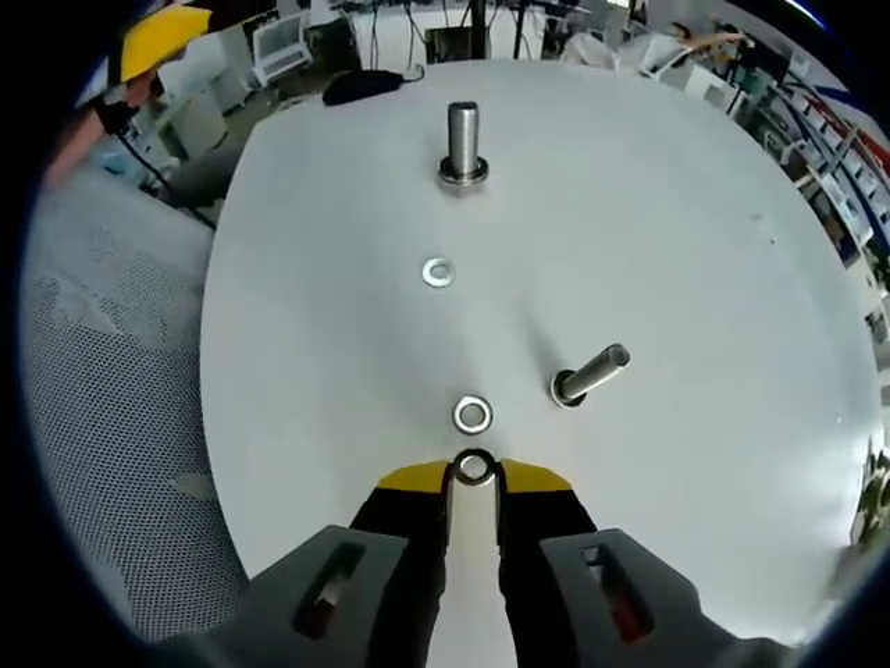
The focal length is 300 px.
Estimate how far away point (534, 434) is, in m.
0.14
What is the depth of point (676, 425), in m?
0.14
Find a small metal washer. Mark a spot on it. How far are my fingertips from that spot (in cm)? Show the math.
Where the fingertips would meet: at (489, 452), depth ≈ 12.8 cm
Small metal washer: at (470, 402), depth ≈ 14.3 cm
Ahead = object depth - fingertip depth = 14.3 - 12.8 = 1.5 cm
Right of the fingertips ≈ -0.9 cm
Down from the fingertips ≈ -2.0 cm
Total distance = √(ahead² + right² + down²) = √(1.5² + (-0.9)² + (-2.0)²) = 2.7 cm
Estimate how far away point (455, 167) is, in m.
0.18
